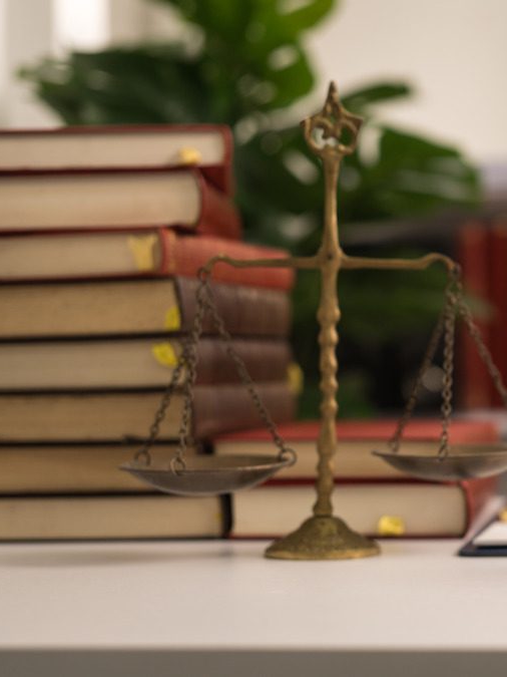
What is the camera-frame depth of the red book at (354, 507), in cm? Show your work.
Edge pixels: (231, 511), (481, 509)
True span across the view ~ 11.6 cm
Span in pixels = sqrt((481 - 231)**2 + (511 - 509)**2) = 250 px
Focal length ~ 2800 px
Depth = focal length * true span / span in pixels = 2800 * 11.6 / 250 = 129.9 cm
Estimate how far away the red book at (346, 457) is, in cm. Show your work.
Edge pixels: (213, 448), (498, 441)
True span across the view ~ 13.3 cm
Span in pixels = sqrt((498 - 213)**2 + (448 - 441)**2) = 285 px
Depth = focal length * true span / span in pixels = 2800 * 13.3 / 285 = 130.7 cm
